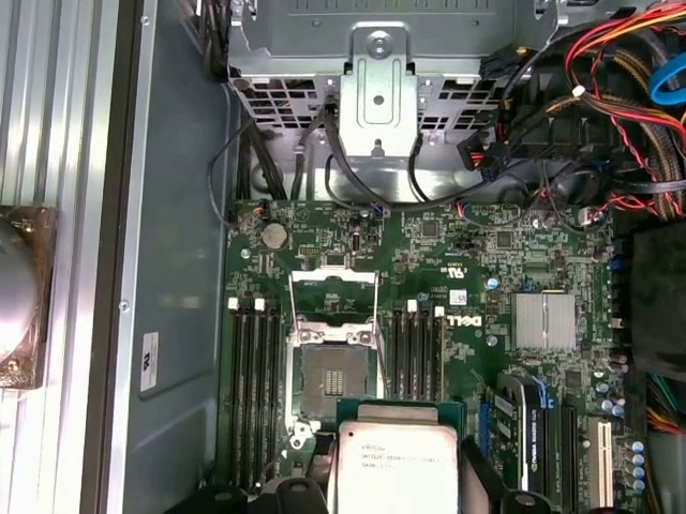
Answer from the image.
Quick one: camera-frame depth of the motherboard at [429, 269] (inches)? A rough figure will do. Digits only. 13
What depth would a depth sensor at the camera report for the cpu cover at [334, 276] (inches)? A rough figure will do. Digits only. 13
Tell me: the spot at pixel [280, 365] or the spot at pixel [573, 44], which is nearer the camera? spot at pixel [573, 44]
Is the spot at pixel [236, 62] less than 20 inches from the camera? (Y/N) Y
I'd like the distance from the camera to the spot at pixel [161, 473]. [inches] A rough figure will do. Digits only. 10
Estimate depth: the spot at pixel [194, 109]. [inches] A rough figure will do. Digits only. 11
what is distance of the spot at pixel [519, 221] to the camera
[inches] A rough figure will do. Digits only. 13
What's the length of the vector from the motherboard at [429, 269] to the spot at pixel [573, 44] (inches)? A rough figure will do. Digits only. 7
